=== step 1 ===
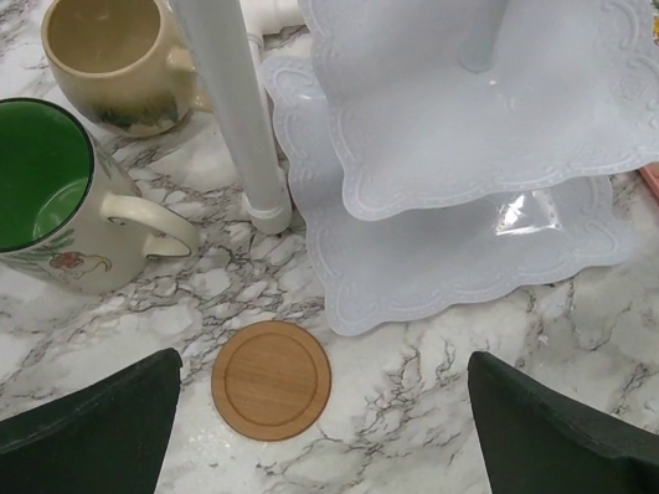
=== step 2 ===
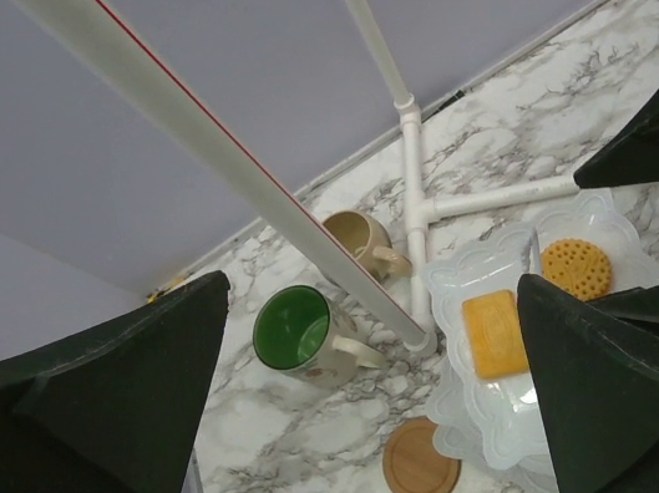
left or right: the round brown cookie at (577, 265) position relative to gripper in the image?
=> right
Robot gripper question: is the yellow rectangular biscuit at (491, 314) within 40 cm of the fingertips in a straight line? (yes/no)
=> yes
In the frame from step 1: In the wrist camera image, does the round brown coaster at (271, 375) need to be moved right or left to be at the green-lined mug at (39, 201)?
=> left
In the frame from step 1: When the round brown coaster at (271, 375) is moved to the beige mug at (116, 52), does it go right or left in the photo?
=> left
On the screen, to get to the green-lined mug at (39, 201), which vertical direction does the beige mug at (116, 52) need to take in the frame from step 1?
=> down
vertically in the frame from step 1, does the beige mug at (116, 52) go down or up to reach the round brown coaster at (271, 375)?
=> down
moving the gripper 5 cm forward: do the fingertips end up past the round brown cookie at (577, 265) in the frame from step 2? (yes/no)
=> no
